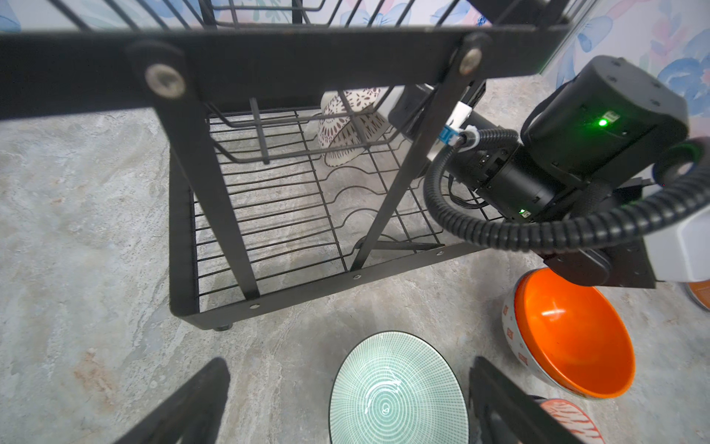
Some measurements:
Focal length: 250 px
(1) How much lateral travel brings the tool tip in line with the mint green bowl at (398, 396)?
Solution: right by 49mm
(2) Point the gripper at the mint green bowl at (398, 396): going by the camera picture, up or down?
Solution: down
(3) How much further along its pointing direction must the tool tip go to reach the level of the mint green bowl at (398, 396)?
Solution: 83mm
